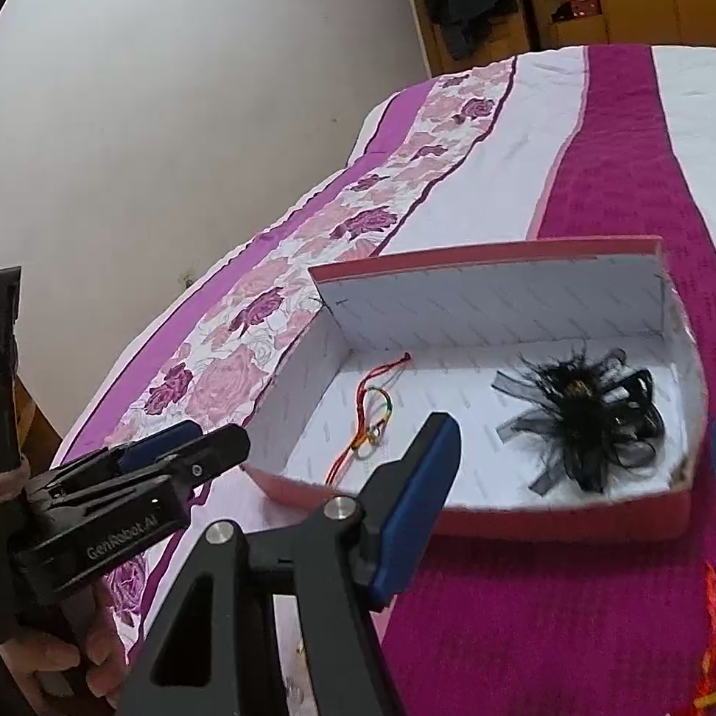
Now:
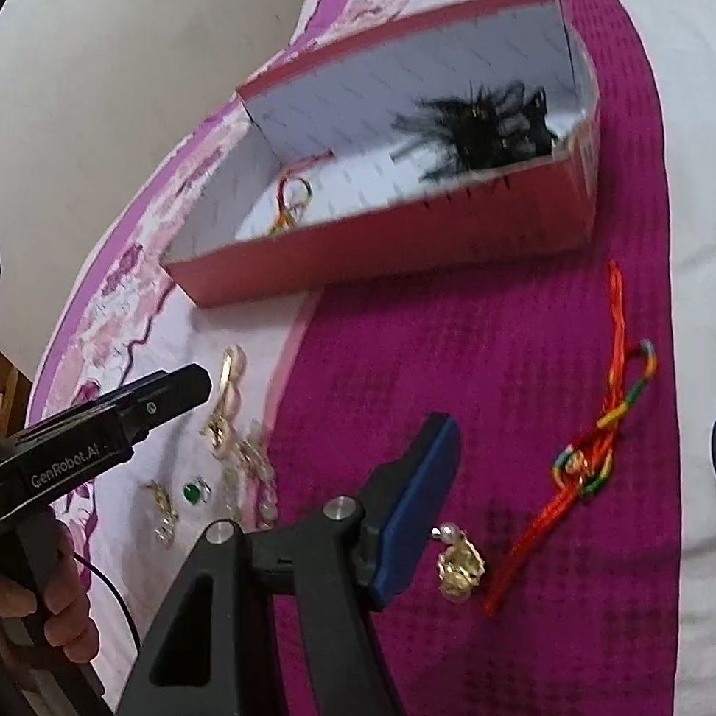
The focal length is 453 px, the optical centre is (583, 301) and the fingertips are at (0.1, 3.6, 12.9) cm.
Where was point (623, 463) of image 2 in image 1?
out of view
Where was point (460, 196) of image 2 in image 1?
[580, 512]
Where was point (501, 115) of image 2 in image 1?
[603, 389]
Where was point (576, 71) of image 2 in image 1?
[667, 322]
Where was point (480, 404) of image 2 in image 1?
[592, 682]
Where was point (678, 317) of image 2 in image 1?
out of view
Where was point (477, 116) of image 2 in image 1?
[583, 395]
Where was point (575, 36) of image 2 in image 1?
[671, 290]
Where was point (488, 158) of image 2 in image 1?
[596, 446]
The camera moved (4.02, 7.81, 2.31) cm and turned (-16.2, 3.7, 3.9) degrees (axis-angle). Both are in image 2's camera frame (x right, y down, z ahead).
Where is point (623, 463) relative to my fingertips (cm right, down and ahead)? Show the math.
Same point in image 1: out of view, so can't triangulate
Depth ≈ 13.7 cm
Right of the camera ≈ 1.3 cm
Down from the camera ≈ 5.1 cm
From the fingertips = (right, down, depth) - fingertips = (1.3, 5.1, 13.7) - (0.1, 3.6, 12.9) = (1.2, 1.5, 0.8) cm
If I closed now, would that point be between the fingertips? maybe
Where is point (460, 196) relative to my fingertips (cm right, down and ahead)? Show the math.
Same point in image 1: (580, 512)
Lens distortion: too large to triangulate
Depth ≈ 17.1 cm
Right of the camera ≈ -4.9 cm
Down from the camera ≈ -4.2 cm
From the fingertips = (right, down, depth) - fingertips = (-4.9, -4.2, 17.1) - (0.1, 3.6, 12.9) = (-5.0, -7.8, 4.2) cm
If I closed now, would that point be between the fingertips? no
